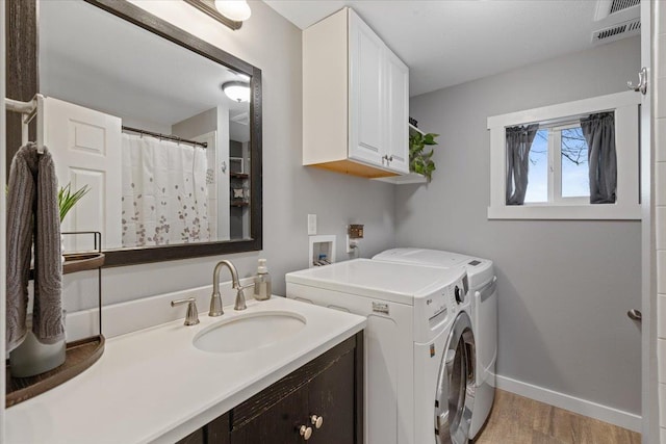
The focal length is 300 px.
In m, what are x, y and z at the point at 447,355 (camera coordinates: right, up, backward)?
(0.49, -0.56, -1.28)

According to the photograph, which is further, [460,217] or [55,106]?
[460,217]

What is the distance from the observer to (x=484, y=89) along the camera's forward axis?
91.5 inches

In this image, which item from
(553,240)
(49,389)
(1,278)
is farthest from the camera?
(553,240)

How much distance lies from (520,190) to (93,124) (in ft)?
8.13

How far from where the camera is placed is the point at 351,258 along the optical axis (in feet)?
7.14

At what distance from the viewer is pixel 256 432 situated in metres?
0.78

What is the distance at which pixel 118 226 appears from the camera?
3.43 feet

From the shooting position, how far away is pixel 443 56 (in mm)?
2029

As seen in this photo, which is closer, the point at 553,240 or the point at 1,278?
the point at 1,278

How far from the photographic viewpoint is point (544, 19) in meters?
1.68

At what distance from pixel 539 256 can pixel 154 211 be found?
2.35 m

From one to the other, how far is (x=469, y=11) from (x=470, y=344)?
1753mm

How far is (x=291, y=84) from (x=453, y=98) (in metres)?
1.45

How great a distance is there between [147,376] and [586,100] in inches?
106

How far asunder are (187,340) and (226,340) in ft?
0.72

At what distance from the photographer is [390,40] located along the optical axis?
1844mm

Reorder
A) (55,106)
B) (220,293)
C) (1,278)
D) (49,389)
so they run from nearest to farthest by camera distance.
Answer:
(1,278) → (49,389) → (55,106) → (220,293)

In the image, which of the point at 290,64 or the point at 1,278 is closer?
the point at 1,278

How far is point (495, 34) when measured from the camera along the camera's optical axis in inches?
70.8

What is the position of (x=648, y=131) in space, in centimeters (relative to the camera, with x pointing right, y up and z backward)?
(86, 25, -82)

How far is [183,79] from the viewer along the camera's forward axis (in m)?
1.25

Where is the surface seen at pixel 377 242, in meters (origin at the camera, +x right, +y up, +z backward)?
(0.37, -0.17, -2.54)
